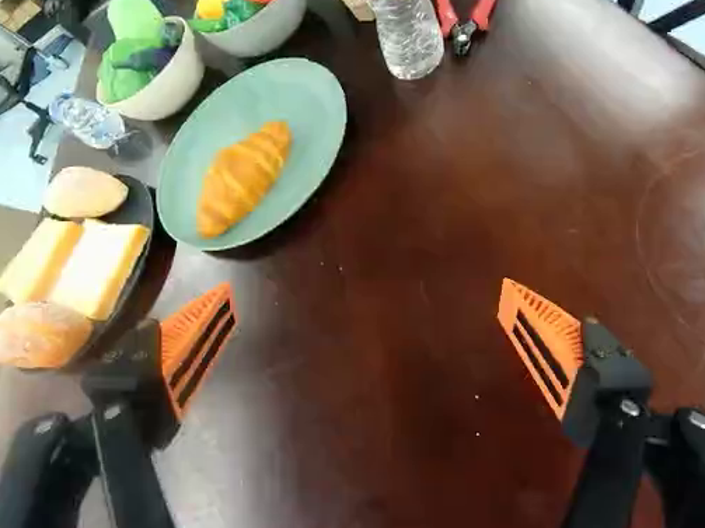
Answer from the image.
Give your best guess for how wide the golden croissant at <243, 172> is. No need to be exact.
I'd put it at 2 in.
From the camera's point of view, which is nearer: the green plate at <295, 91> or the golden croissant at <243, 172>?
The golden croissant is nearer.
